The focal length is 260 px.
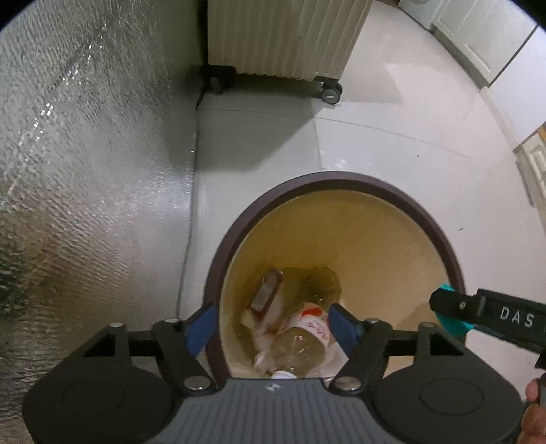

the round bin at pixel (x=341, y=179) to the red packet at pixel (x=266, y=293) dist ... 20 cm
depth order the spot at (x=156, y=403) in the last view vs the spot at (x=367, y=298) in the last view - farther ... the spot at (x=367, y=298) in the last view
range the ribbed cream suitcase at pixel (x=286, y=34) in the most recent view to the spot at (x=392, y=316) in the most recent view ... 58 cm
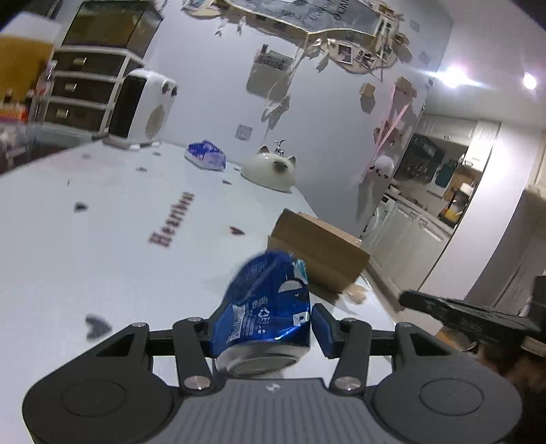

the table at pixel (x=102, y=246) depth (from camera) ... 24 cm
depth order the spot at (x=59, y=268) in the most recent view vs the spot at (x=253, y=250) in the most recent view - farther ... the spot at (x=253, y=250) in the most recent view
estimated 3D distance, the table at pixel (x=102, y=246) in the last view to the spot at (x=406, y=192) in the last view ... 330 cm
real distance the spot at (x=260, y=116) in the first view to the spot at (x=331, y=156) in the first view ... 19 cm
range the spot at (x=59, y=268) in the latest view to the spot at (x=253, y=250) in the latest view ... 27 cm
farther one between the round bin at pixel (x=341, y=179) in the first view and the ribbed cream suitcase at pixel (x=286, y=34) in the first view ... the ribbed cream suitcase
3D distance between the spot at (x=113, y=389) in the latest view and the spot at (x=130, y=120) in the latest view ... 69 cm
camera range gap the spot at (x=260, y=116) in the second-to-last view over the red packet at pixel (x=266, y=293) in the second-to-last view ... 20 cm
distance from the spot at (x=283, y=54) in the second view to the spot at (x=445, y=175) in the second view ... 254 cm
